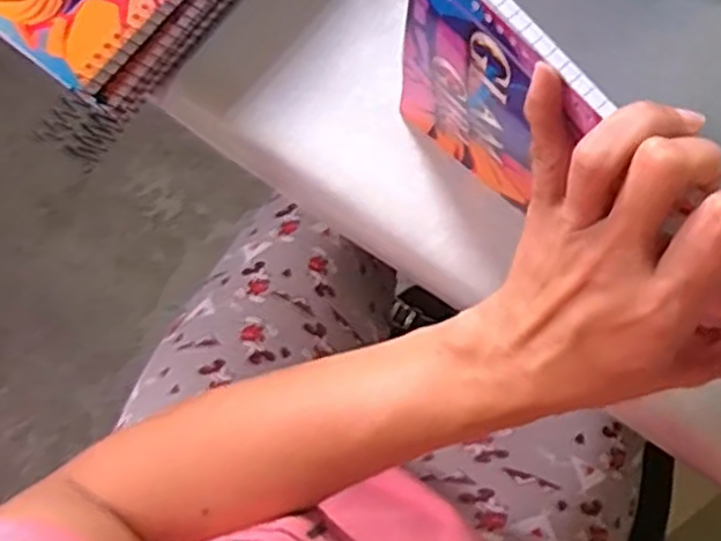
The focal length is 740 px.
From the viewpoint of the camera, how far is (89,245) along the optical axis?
122.4 cm

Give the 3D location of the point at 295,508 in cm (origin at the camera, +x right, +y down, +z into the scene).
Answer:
(-2.3, 9.2, 33.5)

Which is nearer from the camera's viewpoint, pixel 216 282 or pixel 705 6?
pixel 705 6

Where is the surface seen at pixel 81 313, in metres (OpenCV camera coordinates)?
(-0.410, 0.051, 1.245)

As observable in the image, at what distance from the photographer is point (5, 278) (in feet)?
4.08

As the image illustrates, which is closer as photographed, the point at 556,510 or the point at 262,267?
the point at 556,510

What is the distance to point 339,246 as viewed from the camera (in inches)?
23.24

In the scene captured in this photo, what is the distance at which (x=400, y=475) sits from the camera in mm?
510

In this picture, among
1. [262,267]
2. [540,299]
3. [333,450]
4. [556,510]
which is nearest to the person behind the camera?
[540,299]

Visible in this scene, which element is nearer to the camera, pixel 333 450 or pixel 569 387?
pixel 569 387

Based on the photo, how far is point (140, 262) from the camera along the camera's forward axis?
123.5 centimetres

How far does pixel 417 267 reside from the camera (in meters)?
0.39

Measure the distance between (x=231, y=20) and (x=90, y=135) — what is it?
9.5 centimetres

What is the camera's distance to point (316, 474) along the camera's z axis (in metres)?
0.33

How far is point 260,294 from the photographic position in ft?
1.84

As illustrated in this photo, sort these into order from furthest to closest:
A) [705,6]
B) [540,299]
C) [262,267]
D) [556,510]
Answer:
[262,267]
[556,510]
[705,6]
[540,299]

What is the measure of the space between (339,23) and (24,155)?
93.7cm

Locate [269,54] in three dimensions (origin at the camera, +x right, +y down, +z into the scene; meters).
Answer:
(-0.048, -0.119, 0.404)

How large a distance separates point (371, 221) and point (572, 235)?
0.501 ft

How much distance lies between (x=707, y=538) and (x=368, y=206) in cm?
101.5

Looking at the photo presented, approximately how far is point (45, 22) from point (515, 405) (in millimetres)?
278

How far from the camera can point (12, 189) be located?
121.4 cm

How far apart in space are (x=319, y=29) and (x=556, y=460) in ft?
1.07
